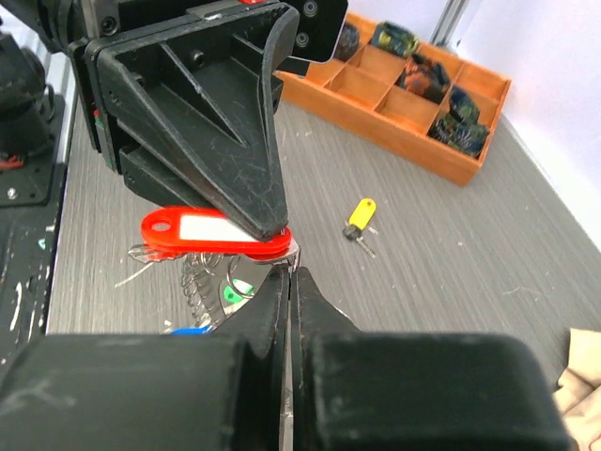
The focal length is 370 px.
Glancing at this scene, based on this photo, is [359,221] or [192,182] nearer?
[192,182]

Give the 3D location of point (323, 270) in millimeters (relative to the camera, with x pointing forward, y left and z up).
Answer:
(441, -33, -48)

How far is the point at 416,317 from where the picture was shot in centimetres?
42.4

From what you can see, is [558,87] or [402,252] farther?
[558,87]

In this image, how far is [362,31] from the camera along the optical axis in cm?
69.0

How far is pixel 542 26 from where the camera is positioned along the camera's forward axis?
0.60 m

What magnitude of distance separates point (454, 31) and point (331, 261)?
0.65 metres

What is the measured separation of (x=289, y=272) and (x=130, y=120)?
3.09 inches

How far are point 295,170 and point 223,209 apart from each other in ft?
1.34

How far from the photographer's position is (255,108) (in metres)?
0.15

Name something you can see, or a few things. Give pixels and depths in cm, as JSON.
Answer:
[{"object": "yellow key", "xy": [359, 214], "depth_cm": 48.3}]

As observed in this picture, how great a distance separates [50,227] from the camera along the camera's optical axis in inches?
16.57

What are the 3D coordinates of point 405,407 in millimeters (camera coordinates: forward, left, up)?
(31, -9, -15)

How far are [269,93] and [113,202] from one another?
373mm

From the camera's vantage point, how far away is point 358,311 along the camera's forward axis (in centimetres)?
41.8

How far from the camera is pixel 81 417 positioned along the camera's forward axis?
3.0 cm

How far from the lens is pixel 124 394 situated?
3.2 centimetres

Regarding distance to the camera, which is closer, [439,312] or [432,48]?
[439,312]
